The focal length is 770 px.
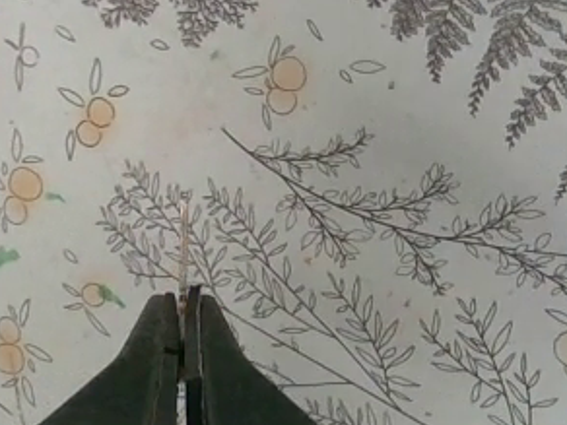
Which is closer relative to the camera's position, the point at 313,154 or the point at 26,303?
the point at 313,154

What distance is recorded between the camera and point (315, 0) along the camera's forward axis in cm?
21.4

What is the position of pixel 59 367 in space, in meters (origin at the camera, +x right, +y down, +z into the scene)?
(-0.075, 0.052, 0.248)

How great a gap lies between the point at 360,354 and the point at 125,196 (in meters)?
0.085

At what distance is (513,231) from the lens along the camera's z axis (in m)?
0.208

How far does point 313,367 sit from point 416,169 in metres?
0.064

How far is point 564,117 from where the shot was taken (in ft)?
0.661

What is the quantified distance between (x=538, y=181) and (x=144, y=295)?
0.119 m

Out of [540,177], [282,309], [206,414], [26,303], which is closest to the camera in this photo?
[206,414]

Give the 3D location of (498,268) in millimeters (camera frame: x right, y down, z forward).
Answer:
(56, 15, 210)

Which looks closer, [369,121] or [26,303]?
[369,121]

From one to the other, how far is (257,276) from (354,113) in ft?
0.181

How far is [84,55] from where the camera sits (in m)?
0.234

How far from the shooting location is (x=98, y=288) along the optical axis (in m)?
0.241

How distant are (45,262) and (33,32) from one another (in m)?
0.075

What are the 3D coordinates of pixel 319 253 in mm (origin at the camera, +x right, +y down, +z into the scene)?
(10, 12, 221)

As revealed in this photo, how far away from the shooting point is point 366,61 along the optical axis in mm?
212

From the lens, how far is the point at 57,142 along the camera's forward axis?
0.239 metres

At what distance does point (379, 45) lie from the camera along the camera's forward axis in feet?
0.692

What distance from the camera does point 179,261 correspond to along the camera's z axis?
233 millimetres

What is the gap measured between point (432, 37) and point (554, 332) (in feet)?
0.275

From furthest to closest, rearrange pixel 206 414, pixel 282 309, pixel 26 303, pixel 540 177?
pixel 26 303
pixel 282 309
pixel 540 177
pixel 206 414
